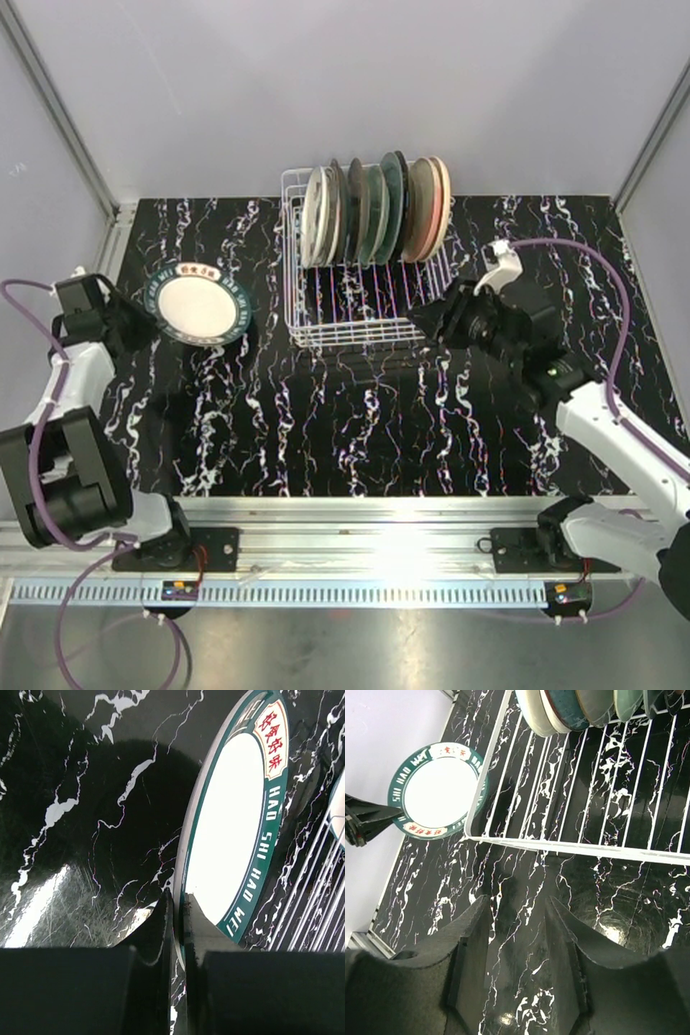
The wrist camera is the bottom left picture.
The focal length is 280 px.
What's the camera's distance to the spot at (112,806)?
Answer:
Its depth is about 226mm.
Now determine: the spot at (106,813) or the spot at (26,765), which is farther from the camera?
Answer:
Probably the spot at (106,813).
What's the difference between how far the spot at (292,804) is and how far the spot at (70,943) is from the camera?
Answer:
About 128mm further away.
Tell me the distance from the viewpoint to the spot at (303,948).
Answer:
Roughly 441mm.
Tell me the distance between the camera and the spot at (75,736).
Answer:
202mm or so.
